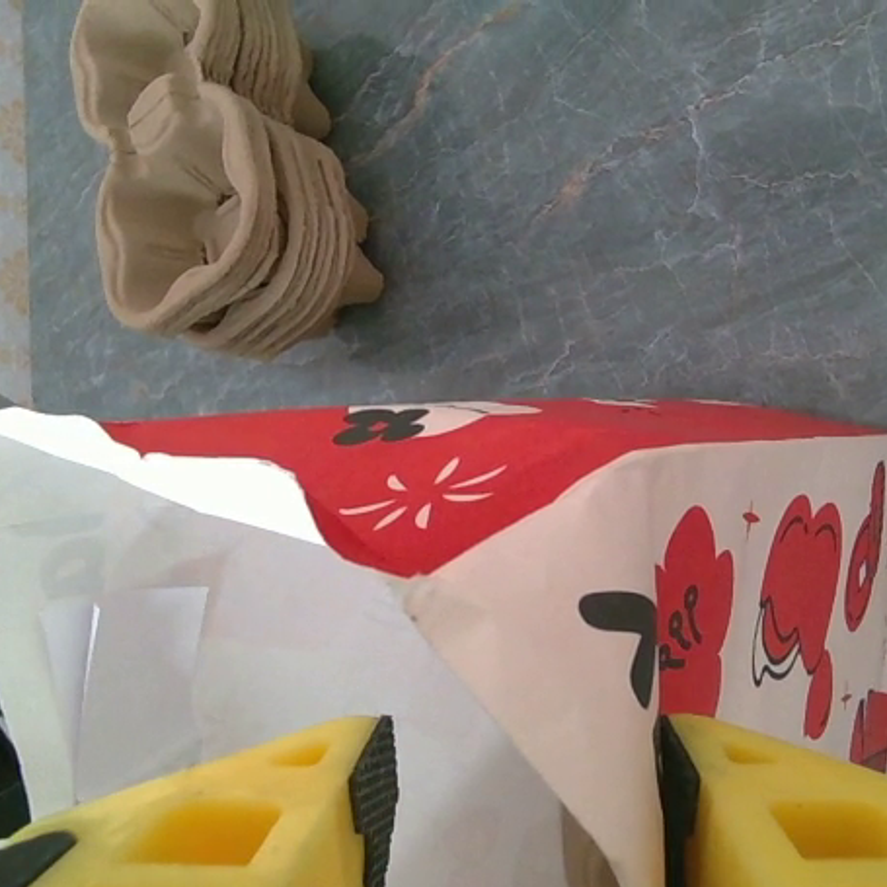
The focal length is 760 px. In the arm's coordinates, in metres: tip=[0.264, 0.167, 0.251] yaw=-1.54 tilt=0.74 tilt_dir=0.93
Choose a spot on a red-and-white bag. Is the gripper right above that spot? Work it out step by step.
Red-and-white bag: at (747, 529)
Spot straight below the gripper: (706, 645)
Error right in the image: about 0.005 m
Error up in the image: about 0.021 m
Image right, in the arm's axes = (cos(yaw), sin(yaw)) = (cos(-1.54), sin(-1.54)) = (0.031, -1.000)
Image up, in the arm's axes = (-sin(yaw), cos(yaw)) = (1.000, 0.031)
Move = error right * image right + error up * image up = 0.005 * (0.031, -1.000) + 0.021 * (1.000, 0.031) = (0.021, -0.004) m
Target = tip + move = (0.264, 0.167) + (0.021, -0.004) = (0.285, 0.163) m
Distance to move = sqrt(0.021^2 + (-0.004)^2) = 0.021 m
Lined up (within 0.02 m)? 0.021 >= 0.02, so no
